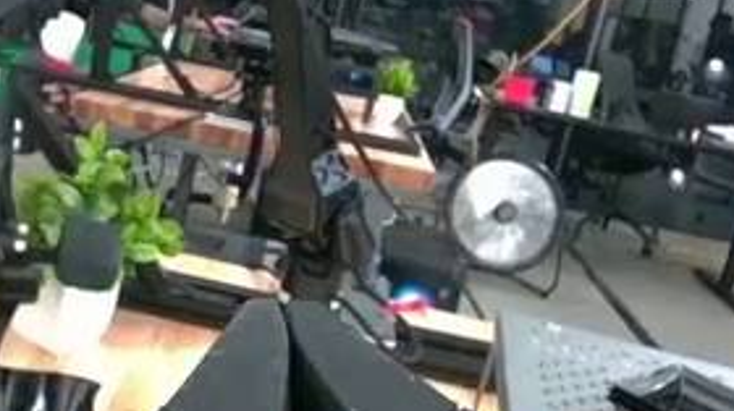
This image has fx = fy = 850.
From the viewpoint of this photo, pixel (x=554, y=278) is 3.98m away.
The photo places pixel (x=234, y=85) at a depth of 2.09m.
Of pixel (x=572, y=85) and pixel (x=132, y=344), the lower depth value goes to pixel (x=132, y=344).
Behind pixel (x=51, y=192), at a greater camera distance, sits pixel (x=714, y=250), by 4.08m.
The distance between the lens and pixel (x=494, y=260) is 3.66m.
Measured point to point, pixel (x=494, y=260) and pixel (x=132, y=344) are 3.06m apart.
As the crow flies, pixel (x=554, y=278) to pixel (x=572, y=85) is 0.86m.
